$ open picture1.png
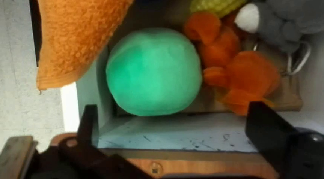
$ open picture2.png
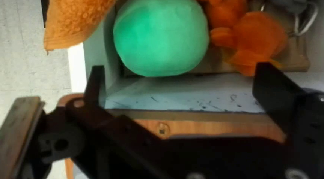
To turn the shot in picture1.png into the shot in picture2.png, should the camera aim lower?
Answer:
yes
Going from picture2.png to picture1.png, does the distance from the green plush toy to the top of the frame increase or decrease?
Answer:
increase
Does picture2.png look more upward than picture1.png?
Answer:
no
